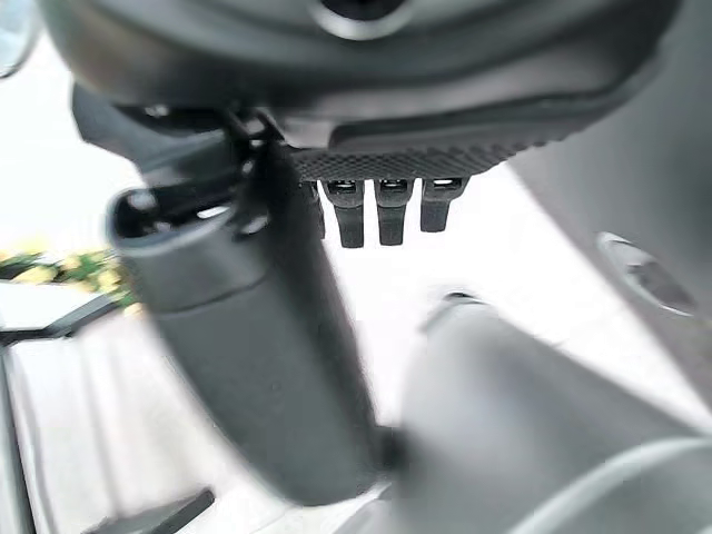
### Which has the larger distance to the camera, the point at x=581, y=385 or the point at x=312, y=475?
The point at x=581, y=385 is further away.

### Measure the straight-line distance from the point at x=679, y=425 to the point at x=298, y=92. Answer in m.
About 0.154 metres apart.

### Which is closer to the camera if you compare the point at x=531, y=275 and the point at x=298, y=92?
The point at x=298, y=92, I think.

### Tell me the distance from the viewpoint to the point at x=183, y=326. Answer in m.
Roughly 0.063 metres from the viewpoint.

